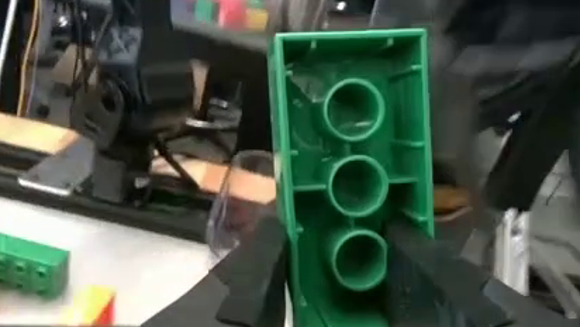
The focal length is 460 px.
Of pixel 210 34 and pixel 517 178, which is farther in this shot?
pixel 210 34

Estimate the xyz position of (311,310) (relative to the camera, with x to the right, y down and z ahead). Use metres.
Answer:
(0.005, 0.032, 0.101)

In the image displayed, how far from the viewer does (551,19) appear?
0.20m

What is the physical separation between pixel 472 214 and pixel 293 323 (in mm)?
371

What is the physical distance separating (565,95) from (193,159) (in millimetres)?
400

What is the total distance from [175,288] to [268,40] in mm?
422

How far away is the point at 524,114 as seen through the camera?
1.264ft

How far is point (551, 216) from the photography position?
278.6cm

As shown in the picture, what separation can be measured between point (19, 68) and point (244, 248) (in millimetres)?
2138

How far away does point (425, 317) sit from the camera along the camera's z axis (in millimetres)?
74

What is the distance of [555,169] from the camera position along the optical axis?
0.42 metres

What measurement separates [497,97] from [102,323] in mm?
347

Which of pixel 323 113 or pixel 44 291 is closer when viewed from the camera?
pixel 323 113

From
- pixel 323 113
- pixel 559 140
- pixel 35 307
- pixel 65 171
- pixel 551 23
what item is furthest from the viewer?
pixel 65 171

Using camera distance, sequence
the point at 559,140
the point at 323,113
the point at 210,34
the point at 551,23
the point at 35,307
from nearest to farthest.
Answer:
1. the point at 323,113
2. the point at 551,23
3. the point at 35,307
4. the point at 559,140
5. the point at 210,34

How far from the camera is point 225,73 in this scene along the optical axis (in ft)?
2.24

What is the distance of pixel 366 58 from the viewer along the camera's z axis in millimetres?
105

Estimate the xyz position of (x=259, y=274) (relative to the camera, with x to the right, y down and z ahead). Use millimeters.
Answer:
(-5, 18, 75)

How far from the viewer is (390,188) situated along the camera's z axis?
106mm

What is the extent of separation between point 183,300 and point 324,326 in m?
0.04

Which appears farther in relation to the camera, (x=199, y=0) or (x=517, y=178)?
(x=199, y=0)

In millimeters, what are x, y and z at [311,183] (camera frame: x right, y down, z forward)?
(5, 4, 100)

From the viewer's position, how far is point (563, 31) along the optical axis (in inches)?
8.23
